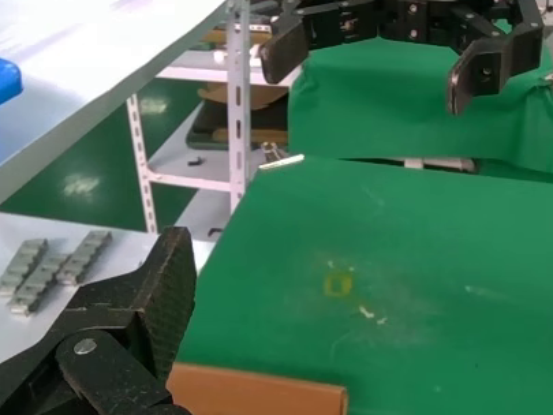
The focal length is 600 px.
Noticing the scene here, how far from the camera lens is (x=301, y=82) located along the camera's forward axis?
140.5 centimetres

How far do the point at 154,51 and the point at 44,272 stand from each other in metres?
0.485

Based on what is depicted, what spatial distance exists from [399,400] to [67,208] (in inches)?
71.63

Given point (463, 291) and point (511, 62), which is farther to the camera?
point (463, 291)

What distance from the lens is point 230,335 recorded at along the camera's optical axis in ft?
2.100

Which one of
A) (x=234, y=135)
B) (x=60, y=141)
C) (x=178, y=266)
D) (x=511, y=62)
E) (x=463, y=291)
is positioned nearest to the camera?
(x=178, y=266)

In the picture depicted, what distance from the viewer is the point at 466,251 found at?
2.439 ft

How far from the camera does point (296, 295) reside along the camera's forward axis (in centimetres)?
68.7

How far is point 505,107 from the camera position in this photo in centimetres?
133.4

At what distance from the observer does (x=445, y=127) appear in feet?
4.567

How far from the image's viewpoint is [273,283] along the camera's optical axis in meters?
0.706

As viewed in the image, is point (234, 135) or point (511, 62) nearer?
point (511, 62)

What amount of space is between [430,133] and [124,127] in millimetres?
1607

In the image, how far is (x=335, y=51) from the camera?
4.615 ft

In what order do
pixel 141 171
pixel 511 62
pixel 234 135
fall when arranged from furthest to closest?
pixel 141 171 > pixel 234 135 > pixel 511 62

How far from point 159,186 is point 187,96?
0.709m

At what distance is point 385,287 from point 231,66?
355 millimetres

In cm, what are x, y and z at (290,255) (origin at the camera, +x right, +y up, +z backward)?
(1.9, -6.1, -74.7)

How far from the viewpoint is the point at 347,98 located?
1404 millimetres

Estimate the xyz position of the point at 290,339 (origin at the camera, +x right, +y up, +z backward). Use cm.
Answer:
(1.6, -13.9, -63.1)

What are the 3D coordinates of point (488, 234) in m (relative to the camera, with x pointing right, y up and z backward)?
(0.286, -0.036, -0.775)

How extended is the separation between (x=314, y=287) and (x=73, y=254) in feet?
1.377
